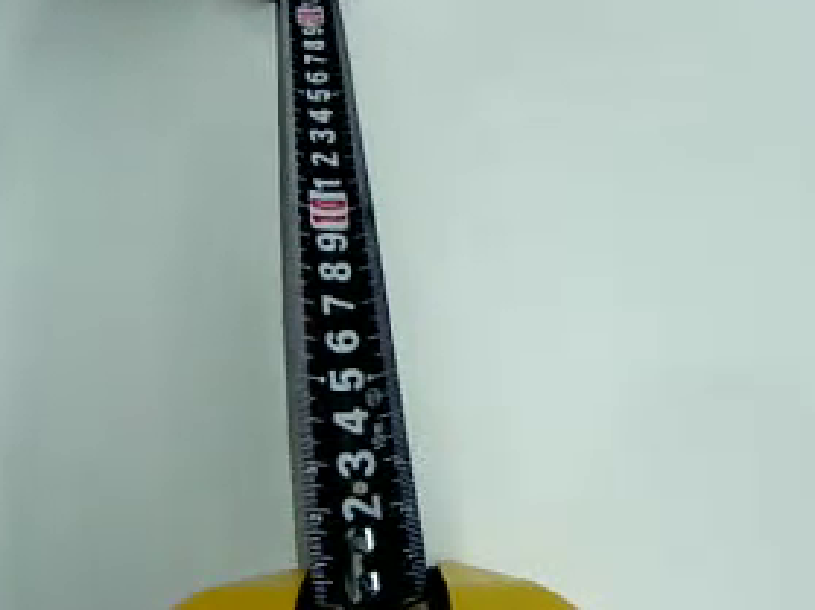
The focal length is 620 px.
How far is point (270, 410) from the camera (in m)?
0.150
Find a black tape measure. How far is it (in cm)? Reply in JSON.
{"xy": [354, 497], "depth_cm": 11.7}
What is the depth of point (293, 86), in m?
0.190
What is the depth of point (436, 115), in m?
0.199
